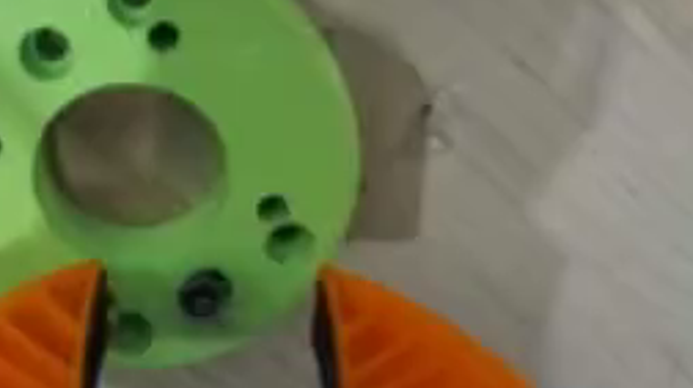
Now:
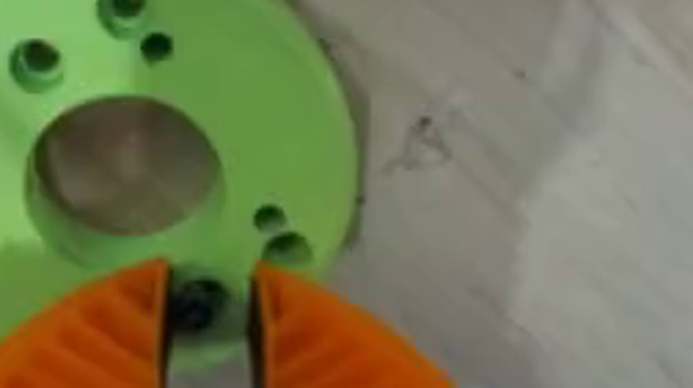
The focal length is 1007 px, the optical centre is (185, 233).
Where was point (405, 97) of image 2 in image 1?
[407, 85]
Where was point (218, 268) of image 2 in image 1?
[223, 258]
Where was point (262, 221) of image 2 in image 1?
[265, 211]
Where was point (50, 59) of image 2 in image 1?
[59, 47]
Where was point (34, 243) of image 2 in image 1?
[41, 233]
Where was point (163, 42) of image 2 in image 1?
[170, 32]
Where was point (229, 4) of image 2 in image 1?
out of view
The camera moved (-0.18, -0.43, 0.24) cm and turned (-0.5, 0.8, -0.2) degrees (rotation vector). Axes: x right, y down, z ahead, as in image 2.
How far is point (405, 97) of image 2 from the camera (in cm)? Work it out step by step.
Match in image 1: (407, 85)
Lens distortion: small
Corrected for the turn = (407, 85) rotated by (0.5, -0.8, 0.2) degrees = (393, 77)
Disparity in y = 77 − 97 = -20 px
Pixels from centre = 77 − 233 = -156 px
Depth = (focal length × move down − pixels from centre × move ahead) / disparity = (1007 × (-0.43) − (-156) × 0.24) / (-20) = (-433.01 − (-37.44)) / (-20) = -395.57 / (-20) = 19.8 cm
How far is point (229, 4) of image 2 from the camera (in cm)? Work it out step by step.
Match in image 1: out of view, so can't triangulate
Estimated depth ≈ 17.5 cm
